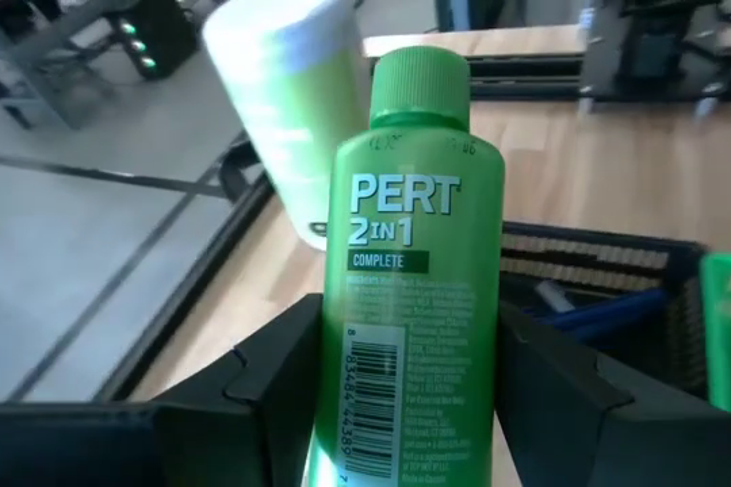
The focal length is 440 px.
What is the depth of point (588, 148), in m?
0.443
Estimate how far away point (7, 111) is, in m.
3.297
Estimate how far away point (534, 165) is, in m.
0.446
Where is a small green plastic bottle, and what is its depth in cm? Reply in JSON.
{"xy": [409, 257], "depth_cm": 8.7}
